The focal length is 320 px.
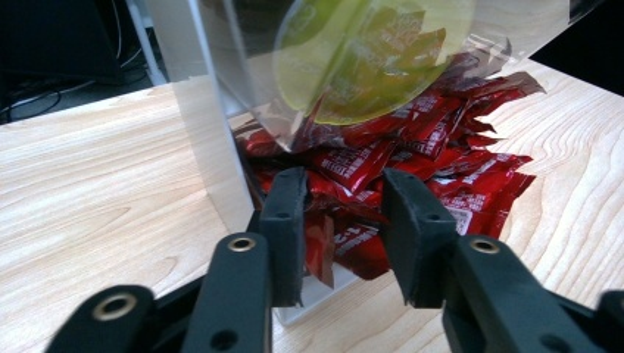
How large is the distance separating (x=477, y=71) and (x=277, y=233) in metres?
0.09

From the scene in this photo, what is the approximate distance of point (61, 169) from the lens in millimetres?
273

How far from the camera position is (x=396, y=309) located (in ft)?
0.64

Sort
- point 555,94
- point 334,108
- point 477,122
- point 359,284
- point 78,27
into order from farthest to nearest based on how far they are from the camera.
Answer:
point 78,27 > point 555,94 > point 359,284 > point 477,122 > point 334,108

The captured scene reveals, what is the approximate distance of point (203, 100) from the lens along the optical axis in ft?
0.43

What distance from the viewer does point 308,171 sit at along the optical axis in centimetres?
12.0

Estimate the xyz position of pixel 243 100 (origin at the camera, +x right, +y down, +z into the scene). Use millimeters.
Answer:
(-24, -26, 111)

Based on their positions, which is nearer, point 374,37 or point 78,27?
point 374,37

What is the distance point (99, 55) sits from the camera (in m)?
1.31

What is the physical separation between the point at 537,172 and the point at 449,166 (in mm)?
209

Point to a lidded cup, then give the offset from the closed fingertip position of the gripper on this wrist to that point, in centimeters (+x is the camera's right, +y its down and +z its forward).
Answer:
(368, 59), offset (0.5, -3.7, -3.3)

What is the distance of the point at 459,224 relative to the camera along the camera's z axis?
0.408ft

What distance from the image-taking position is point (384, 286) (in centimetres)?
20.6

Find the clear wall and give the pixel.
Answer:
(214,147)

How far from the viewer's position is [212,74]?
0.11m

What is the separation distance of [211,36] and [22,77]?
6.480 feet

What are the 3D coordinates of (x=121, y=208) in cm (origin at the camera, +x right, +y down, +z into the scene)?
(-14.7, 2.4, 24.5)

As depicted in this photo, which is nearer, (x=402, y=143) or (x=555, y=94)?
(x=402, y=143)

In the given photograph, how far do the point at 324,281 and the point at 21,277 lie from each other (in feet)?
0.70
